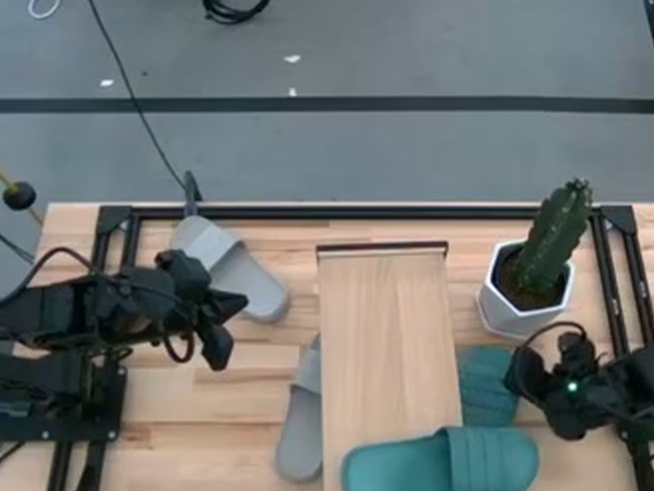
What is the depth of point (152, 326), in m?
0.784
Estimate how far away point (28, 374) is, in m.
0.878
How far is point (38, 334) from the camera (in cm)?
71.1
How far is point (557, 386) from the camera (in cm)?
88.7
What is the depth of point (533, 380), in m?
0.875
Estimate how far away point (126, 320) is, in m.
0.718
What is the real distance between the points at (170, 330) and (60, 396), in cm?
22.2
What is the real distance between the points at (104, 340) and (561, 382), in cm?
60.3
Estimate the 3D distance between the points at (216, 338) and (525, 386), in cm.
41.7
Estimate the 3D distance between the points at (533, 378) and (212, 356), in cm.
43.2
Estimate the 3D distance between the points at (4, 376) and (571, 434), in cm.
74.3
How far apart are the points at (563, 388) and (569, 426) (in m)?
0.105
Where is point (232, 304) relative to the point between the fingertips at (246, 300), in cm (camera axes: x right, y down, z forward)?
-1.3, 0.6, -3.4
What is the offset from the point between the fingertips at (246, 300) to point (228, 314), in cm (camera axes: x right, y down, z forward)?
-1.9, 1.9, -3.0
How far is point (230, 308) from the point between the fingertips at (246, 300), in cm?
4.3
